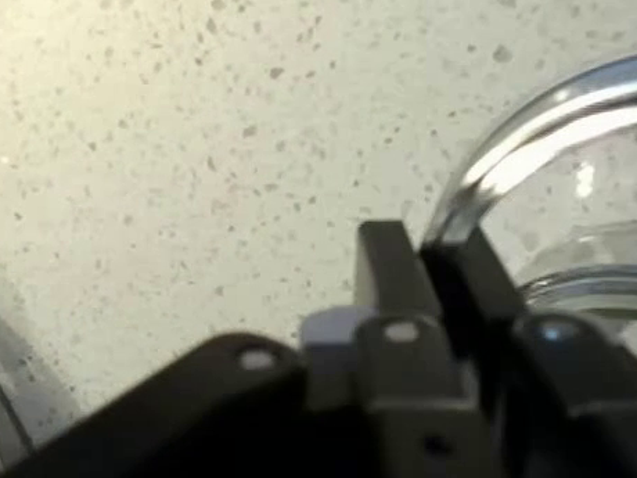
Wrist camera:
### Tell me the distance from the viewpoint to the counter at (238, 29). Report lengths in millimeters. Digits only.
283

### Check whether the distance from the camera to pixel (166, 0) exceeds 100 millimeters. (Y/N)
Y

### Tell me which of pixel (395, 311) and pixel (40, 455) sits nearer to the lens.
pixel (40, 455)

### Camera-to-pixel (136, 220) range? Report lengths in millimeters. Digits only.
318

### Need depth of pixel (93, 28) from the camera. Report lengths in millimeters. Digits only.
298

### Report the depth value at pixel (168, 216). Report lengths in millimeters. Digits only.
313

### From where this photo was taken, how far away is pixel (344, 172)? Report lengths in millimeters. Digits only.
289

